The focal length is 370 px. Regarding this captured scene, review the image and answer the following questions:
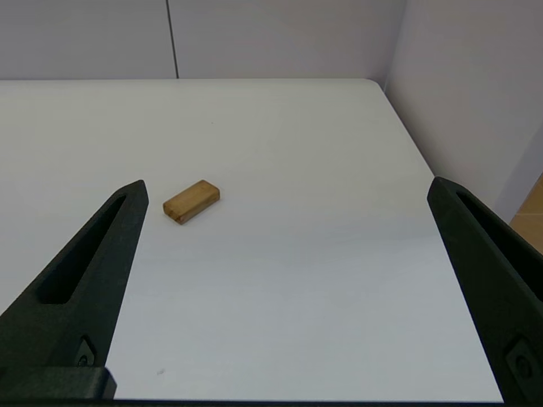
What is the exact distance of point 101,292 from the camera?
0.271ft

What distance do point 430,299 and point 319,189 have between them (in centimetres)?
17.3

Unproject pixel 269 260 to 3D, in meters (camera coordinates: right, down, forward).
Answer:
(-0.002, 0.055, 0.347)

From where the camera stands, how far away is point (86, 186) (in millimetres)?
428

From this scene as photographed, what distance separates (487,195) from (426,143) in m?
0.17

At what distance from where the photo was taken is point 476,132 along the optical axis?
0.42m

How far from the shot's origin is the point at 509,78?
0.37m

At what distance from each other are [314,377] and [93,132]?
18.11 inches

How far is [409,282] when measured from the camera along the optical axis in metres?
0.33

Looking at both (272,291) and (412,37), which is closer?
(272,291)

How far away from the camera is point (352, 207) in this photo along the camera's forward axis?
0.41m

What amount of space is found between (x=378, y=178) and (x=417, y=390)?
0.848ft

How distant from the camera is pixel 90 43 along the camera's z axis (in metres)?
0.62

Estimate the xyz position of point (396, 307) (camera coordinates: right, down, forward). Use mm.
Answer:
(105, 88, 311)

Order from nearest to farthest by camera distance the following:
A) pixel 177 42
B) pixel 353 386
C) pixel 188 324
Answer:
1. pixel 353 386
2. pixel 188 324
3. pixel 177 42

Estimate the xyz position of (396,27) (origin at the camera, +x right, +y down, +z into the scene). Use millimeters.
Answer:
(213, -302, 638)

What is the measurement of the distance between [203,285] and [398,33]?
56.4 cm

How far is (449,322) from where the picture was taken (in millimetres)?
301

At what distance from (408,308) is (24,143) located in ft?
1.74

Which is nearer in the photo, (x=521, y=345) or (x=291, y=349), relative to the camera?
(x=521, y=345)

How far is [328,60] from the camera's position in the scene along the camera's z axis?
26.33 inches

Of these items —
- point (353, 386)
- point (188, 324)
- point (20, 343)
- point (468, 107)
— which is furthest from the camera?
point (468, 107)

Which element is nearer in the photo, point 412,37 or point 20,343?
point 20,343
